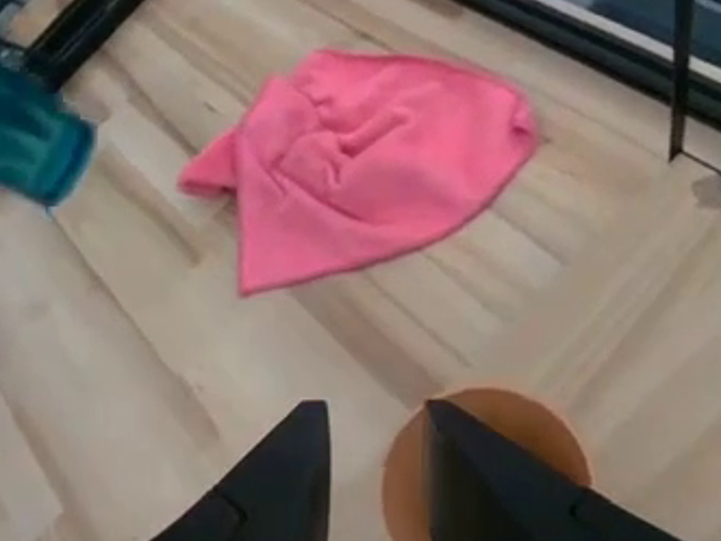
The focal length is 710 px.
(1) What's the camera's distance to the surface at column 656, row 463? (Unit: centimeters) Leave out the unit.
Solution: 36.8
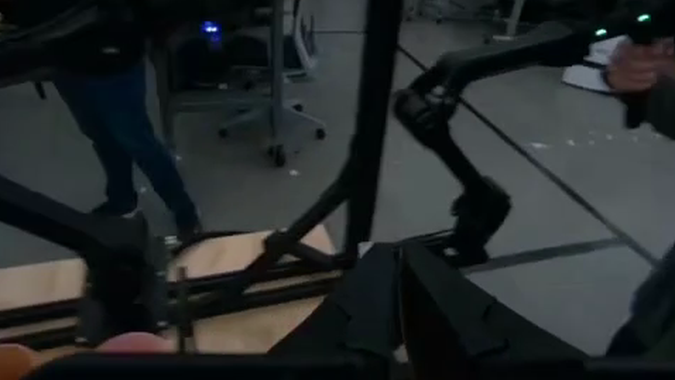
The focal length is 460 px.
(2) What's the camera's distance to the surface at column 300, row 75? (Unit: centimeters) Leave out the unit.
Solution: 285.1
